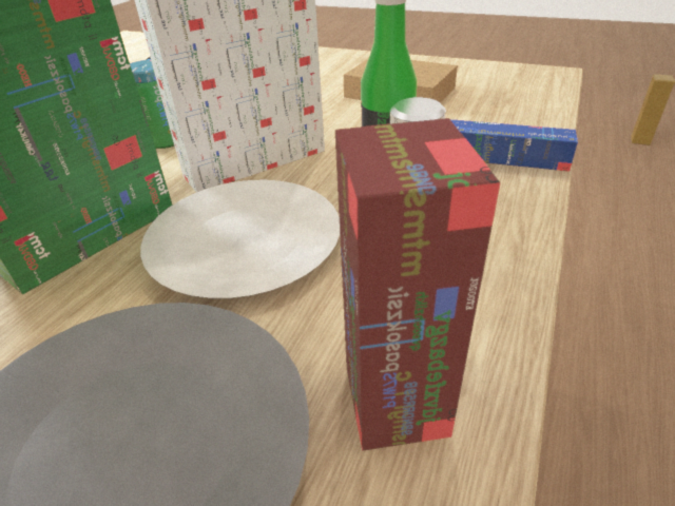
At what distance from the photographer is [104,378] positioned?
15.35 inches

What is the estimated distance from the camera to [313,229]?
0.528 metres

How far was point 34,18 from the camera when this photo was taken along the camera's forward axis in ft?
1.323

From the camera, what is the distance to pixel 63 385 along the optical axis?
1.256 feet

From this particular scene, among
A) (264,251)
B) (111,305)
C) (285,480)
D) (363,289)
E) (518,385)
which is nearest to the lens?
(363,289)

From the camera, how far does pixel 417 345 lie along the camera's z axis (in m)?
0.274

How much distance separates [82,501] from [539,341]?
35.8 centimetres

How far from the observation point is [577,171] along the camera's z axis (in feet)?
7.146

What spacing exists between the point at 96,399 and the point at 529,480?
32.0cm

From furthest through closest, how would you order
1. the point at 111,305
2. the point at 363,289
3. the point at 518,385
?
the point at 111,305
the point at 518,385
the point at 363,289

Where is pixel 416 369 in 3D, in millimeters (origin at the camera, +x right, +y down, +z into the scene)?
(47, 69, 287)

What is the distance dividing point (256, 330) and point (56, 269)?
0.803 ft

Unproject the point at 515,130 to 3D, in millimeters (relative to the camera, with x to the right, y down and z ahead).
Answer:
(231, -159, 628)

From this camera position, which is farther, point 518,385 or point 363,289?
point 518,385

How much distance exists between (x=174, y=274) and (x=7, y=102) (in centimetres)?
20.1

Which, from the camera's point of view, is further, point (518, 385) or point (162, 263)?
point (162, 263)

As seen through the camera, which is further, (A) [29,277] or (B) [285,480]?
(A) [29,277]

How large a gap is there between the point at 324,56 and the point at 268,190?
1.875 feet

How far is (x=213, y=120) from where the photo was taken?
579mm

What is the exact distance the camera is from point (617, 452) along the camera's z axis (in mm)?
1151

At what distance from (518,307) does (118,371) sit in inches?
13.70

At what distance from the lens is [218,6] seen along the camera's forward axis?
517 millimetres

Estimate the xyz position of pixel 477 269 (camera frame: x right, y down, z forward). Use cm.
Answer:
(7.0, 0.8, 24.3)
